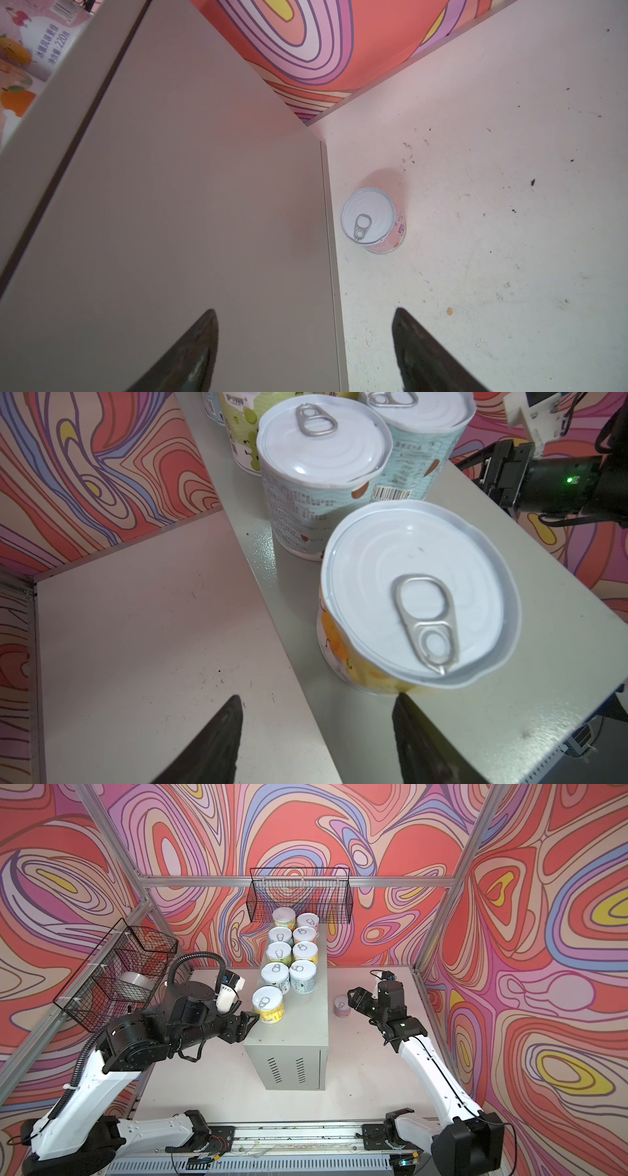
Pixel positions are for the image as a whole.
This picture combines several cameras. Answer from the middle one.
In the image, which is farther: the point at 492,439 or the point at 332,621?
the point at 492,439

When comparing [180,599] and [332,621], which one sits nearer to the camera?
[332,621]

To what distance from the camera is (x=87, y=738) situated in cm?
39.7

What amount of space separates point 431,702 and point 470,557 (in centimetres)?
8.0

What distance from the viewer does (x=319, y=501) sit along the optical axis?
0.114 m

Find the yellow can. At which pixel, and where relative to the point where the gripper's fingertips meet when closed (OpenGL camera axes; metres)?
[421, 596], offset (0.041, 0.047, 0.011)

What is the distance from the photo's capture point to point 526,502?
0.865 feet

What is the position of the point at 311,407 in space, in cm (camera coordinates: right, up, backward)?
(-0.3, 10.2, -13.6)

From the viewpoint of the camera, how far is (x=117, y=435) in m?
0.438

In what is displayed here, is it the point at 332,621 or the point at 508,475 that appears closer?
the point at 332,621

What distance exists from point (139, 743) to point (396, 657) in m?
0.534

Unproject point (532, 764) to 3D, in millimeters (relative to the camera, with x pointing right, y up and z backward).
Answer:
(111, -87, -113)

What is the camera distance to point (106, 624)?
0.484 meters

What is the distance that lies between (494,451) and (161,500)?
686 millimetres

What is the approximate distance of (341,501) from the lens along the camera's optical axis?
4.57 inches

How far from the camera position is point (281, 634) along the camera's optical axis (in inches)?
5.37

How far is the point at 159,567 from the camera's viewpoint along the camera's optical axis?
547 mm

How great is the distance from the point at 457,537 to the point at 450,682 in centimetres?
5.9
